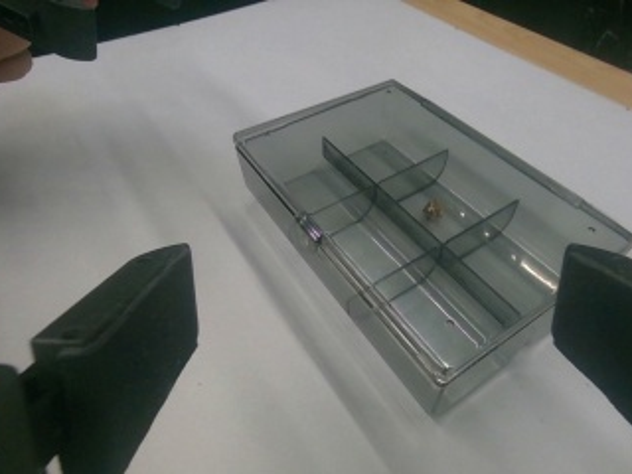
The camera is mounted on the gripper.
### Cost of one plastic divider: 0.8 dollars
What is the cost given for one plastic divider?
One plastic divider costs 0.8 dollars.

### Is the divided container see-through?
Yes, you can see through its clear grey plastic.

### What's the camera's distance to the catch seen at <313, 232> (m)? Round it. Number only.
0.21

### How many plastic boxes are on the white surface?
One box.

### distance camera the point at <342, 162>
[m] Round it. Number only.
0.28

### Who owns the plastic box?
Can't tell from the photo.

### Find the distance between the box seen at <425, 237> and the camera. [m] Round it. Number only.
0.24

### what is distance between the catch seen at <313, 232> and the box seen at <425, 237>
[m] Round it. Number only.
0.07

